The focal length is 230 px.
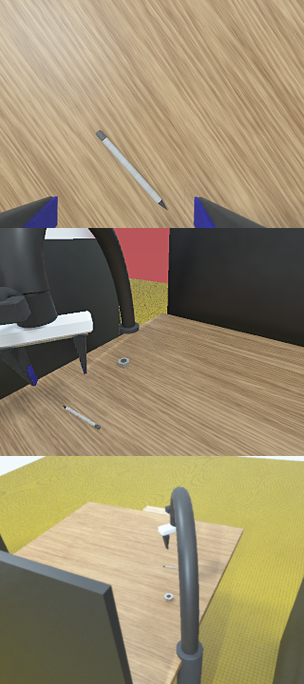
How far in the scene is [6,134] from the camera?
10.17 inches

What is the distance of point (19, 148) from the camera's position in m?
0.26

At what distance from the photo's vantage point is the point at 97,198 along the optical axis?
25.7 centimetres

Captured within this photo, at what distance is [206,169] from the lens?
0.26 meters

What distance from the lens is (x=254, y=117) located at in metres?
0.26

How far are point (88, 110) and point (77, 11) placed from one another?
4.53 inches

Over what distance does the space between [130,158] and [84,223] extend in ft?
0.29

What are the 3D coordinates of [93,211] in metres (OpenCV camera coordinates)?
(-0.066, 0.111, 0.257)

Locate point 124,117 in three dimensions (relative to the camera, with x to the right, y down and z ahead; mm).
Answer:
(-31, 4, 258)

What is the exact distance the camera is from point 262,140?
257mm

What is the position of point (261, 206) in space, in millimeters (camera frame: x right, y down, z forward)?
(125, 106, 256)

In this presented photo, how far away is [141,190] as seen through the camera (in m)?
0.26

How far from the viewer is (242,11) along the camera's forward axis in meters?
0.26

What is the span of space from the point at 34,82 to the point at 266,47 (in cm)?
26.9

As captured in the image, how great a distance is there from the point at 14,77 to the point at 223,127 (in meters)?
0.25

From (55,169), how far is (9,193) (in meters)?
0.06

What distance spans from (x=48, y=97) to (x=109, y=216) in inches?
6.04

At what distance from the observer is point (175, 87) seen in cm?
25.8
